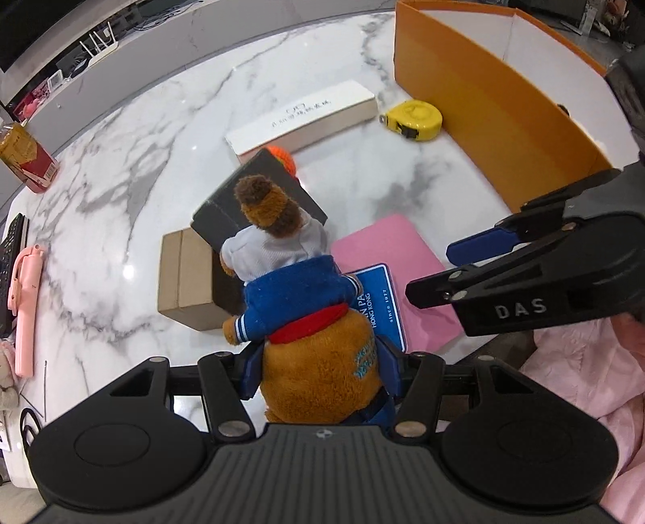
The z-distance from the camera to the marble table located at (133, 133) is 364 mm.
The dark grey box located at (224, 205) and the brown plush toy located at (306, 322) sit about 89 mm from each other.
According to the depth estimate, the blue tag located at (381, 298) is 187 mm from the camera.
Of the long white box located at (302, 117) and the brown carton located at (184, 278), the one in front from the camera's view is the brown carton.
